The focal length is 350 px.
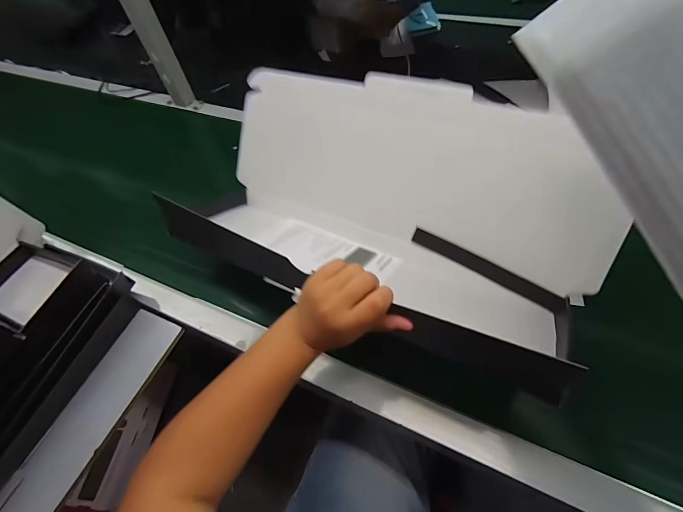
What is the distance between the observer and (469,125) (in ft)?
1.524

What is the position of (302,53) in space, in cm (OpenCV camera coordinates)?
(-9.6, -50.1, 86.7)

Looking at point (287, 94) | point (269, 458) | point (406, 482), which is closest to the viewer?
point (406, 482)

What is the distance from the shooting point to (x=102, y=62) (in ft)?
3.698

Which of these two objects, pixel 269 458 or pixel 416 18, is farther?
pixel 416 18

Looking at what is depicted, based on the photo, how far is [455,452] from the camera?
386mm

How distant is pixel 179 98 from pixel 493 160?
0.695 metres

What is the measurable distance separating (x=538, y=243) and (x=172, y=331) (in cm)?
53.4

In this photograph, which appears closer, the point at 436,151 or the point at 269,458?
the point at 436,151

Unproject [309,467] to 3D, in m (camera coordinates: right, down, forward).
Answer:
(-0.051, 0.337, 0.543)

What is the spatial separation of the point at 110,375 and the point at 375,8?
88.9cm

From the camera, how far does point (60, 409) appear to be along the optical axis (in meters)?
0.433

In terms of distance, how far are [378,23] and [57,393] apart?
911mm

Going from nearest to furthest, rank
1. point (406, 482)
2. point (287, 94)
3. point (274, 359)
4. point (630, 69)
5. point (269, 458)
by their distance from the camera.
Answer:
point (630, 69)
point (274, 359)
point (406, 482)
point (287, 94)
point (269, 458)

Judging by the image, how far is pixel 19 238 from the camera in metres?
0.493

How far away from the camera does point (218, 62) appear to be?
32.77 inches

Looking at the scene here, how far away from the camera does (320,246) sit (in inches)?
20.67

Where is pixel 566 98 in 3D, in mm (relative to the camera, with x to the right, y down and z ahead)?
(141, -98, 220)

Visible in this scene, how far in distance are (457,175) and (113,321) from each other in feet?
1.698

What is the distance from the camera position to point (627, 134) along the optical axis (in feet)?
0.672

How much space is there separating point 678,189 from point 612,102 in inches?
2.40

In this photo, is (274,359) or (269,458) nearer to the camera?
(274,359)

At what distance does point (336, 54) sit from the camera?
33.57 inches
